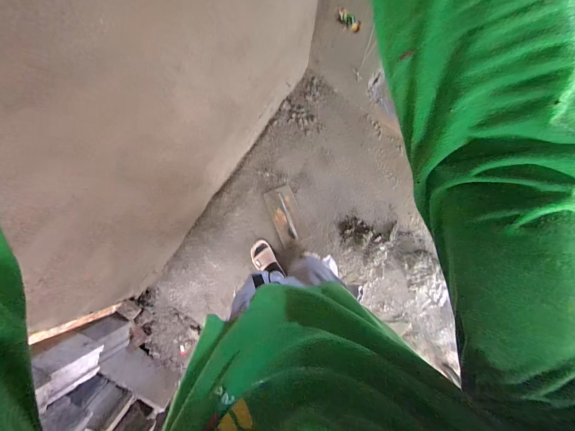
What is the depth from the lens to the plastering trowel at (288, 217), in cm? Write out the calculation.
Edges: (275, 188), (301, 250)
Physical span parallel to the image plane: about 35.6 cm
Apparent span = sqrt((301 - 275)^2 + (250 - 188)^2) = 67 px
Focal length: about 280 px
Depth = focal length * physical span / apparent span = 280 * 35.6 / 67 = 148.8 cm
